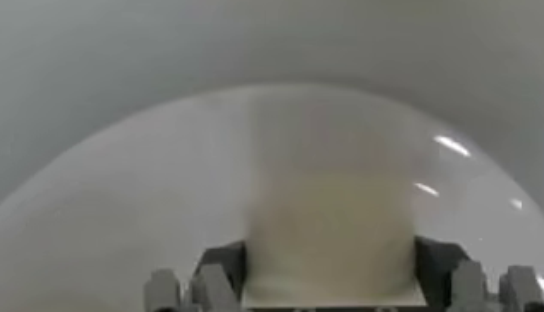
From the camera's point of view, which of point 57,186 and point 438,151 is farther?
point 438,151

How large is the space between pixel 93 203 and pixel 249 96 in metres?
0.075

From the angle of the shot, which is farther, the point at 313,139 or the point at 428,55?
the point at 428,55

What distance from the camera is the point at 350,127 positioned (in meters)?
0.243

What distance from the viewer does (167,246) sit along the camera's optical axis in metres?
0.249

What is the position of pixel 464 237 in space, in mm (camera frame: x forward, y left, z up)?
(263, -91, -38)

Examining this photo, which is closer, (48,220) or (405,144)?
(48,220)

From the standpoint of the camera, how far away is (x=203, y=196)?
0.246 m

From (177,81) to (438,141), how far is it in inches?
4.70

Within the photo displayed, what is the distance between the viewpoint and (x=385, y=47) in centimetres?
27.0

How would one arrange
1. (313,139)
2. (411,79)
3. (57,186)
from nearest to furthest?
(57,186), (313,139), (411,79)

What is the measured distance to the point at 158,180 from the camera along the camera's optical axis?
236mm

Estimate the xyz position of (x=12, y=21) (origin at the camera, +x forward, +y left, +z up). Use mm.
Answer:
(243, 110, 57)

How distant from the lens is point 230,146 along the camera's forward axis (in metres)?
0.238

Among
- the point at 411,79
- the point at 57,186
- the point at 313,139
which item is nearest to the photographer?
the point at 57,186

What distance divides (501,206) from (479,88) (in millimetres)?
62

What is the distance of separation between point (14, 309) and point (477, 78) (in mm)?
233

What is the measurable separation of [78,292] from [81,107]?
0.077 metres

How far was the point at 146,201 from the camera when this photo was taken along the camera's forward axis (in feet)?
0.784

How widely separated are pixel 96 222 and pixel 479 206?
0.167 meters

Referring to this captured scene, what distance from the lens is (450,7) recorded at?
27.5 cm

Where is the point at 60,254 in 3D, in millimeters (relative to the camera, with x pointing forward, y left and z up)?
(232, 84, -39)

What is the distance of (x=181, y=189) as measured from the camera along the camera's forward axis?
24.2cm
